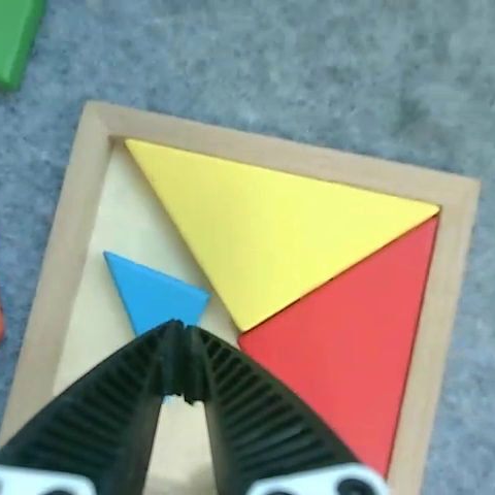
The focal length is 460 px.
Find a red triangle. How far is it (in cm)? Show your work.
Location: (347, 341)
Edge pixels: (272, 317), (413, 346)
Size in pixels = sqrt((413 - 272)^2 + (346 - 317)^2) = 144 px
Physical size: about 4.1 cm
Depth = focal length * physical size / size in pixels = 460 * 4.1 / 144 = 13.1 cm
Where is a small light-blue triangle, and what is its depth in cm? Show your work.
Location: (155, 295)
Edge pixels: (134, 331), (158, 271)
Size in pixels = sqrt((158 - 134)^2 + (331 - 271)^2) = 65 px
Physical size: about 2.0 cm
Depth = focal length * physical size / size in pixels = 460 * 2.0 / 65 = 14.2 cm
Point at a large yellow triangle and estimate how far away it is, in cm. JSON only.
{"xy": [273, 233], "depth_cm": 13.8}
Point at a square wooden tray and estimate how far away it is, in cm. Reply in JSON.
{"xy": [262, 144], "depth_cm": 14.1}
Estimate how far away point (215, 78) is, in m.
0.152
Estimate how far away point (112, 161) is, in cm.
14.7
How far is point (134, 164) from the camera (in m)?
0.147
